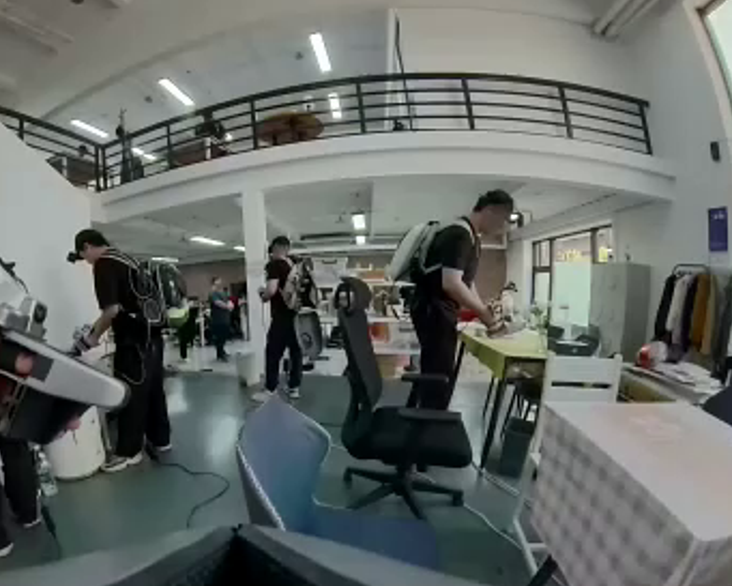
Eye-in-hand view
Let me check the distance from the point at (x=9, y=329) to the chair at (x=301, y=473). Answer in m. Just the number.
0.83
Is the chair at (x=301, y=473) more distant from the camera than 2 m? Yes or no?
No
Given 0.8 m, is the point at (x=383, y=456) nearer the camera than that? Yes or no?
No
the camera and the point at (x=338, y=256) less than 1.8 m apart? Yes or no?
No
Tell me the depth offset from the point at (x=26, y=335) to the point at (x=61, y=224). Answer in m. Just the number.
1.75
Between the point at (x=438, y=106) and the point at (x=9, y=329), which is at greater depth?
point at (x=438, y=106)
